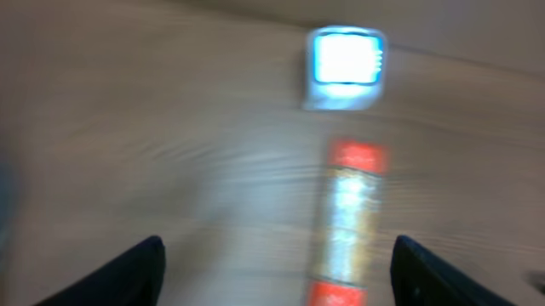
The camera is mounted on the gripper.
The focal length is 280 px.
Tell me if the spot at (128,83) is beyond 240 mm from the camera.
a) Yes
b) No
a
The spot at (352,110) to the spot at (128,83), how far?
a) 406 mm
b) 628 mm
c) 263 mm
a
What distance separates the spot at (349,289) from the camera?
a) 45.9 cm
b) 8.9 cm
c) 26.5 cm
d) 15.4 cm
a
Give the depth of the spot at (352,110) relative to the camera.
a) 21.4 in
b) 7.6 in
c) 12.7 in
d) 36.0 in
a
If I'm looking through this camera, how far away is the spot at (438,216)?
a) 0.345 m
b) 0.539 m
b
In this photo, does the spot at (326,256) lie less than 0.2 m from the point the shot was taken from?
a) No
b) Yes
a
